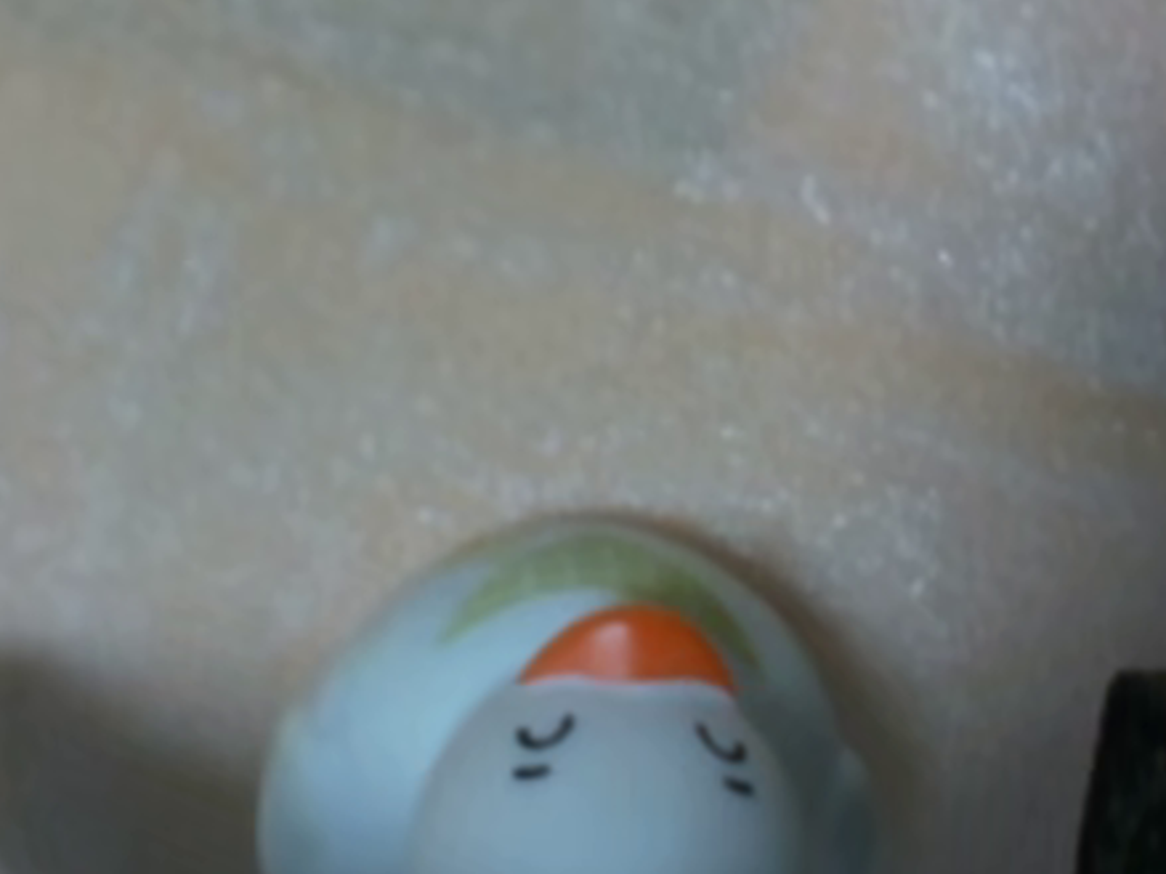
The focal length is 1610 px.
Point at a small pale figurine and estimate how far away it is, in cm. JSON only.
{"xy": [564, 798], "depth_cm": 9.5}
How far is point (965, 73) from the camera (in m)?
0.12
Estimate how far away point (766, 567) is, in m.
0.13
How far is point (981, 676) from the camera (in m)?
0.13
